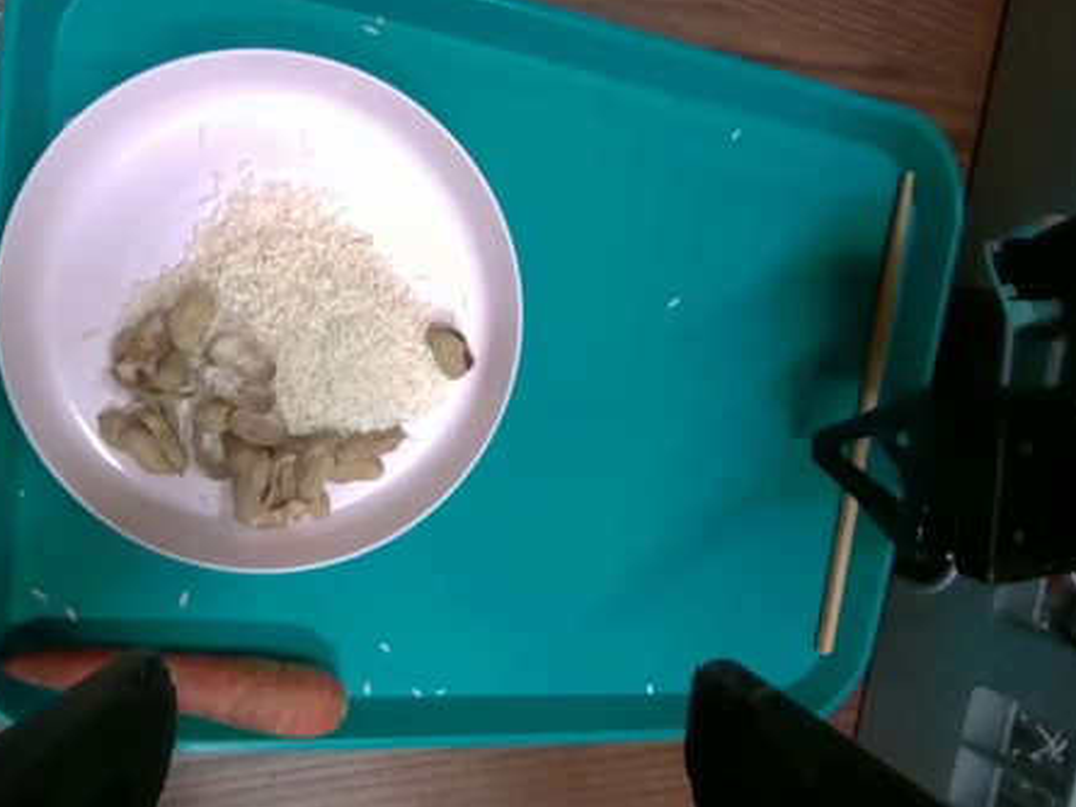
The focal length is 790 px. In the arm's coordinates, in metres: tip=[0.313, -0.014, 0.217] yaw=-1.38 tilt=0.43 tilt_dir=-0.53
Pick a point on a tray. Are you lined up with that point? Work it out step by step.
Tray: at (616, 558)
Spot straight below the gripper: (270, 430)
Offset right in the image ≈ 0.156 m
Offset up in the image ≈ -0.069 m
Image right, in the arm's axes = (cos(yaw), sin(yaw)) = (cos(-1.38), sin(-1.38)) = (0.190, -0.982)
Image up, in the arm's axes = (-sin(yaw), cos(yaw)) = (0.982, 0.190)
Move = offset right × image right + offset up × image up = 0.156 × (0.190, -0.982) + (-0.069) × (0.982, 0.190) = (-0.038, -0.166) m
Goal = tip + move = (0.313, -0.014) + (-0.038, -0.166) = (0.275, -0.180) m
Distance to move = √((-0.038)² + (-0.166)²) = 0.170 m
Lined up (within 0.02 m)? 0.170 ≥ 0.02, so no
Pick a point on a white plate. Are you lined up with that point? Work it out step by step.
White plate: at (267, 115)
Spot straight below the gripper: (270, 430)
Offset right in the image ≈ 0.002 m
Offset up in the image ≈ 0.113 m
Image right, in the arm's axes = (cos(yaw), sin(yaw)) = (cos(-1.38), sin(-1.38)) = (0.190, -0.982)
Image up, in the arm's axes = (-sin(yaw), cos(yaw)) = (0.982, 0.190)
Move = offset right × image right + offset up × image up = 0.002 × (0.190, -0.982) + 0.113 × (0.982, 0.190) = (0.111, 0.020) m
Goal = tip + move = (0.313, -0.014) + (0.111, 0.020) = (0.424, 0.006) m
Distance to move = √(0.111² + 0.020²) = 0.113 m
Lined up (within 0.02 m)? 0.113 ≥ 0.02, so no
